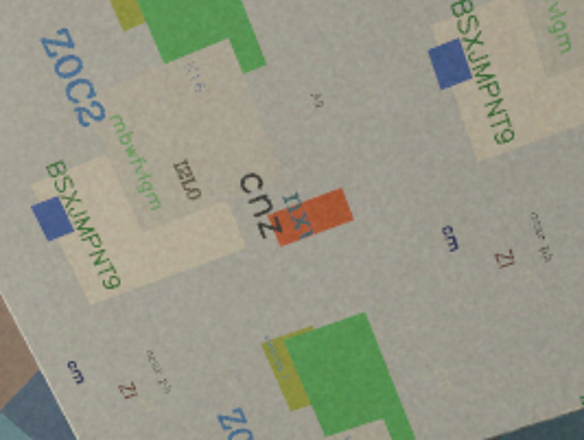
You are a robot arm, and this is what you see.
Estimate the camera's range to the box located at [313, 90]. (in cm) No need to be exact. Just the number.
14
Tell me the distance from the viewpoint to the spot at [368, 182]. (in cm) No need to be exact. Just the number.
14
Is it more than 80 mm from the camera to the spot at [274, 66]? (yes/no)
yes
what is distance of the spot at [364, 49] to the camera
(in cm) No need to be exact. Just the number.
14
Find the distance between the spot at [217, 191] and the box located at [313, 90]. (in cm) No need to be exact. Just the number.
2
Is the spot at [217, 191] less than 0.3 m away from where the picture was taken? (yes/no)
yes
